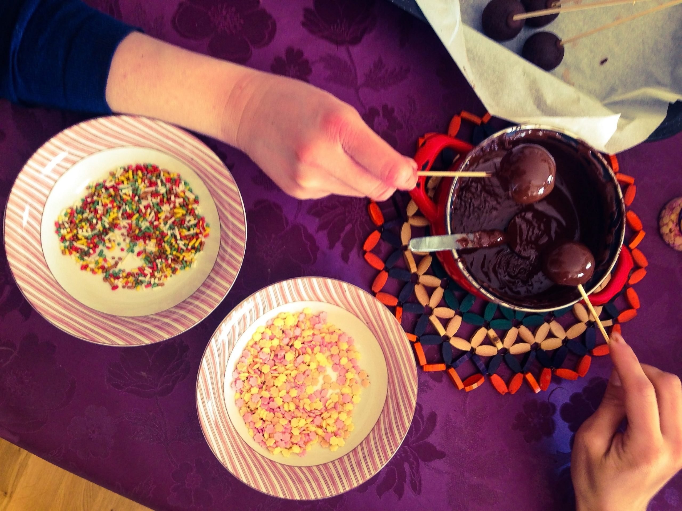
Does the red enamel pot have a width larger than 10 inches?
Answer:
no
What's the striped ceramic bowl at (368, 414)'s width? Reply in plain English.
Answer:
Around 7.3 inches, I'd say.
how wide the cake pop on stick at (573, 271) is? Reply in plain English.
Answer:
Somewhere near 1.4 inches.
For the woven round trivet and the cake pop on stick at (573, 271), whose distance to the camera is larger? Reply in plain English.
Answer:
The farther one is the woven round trivet.
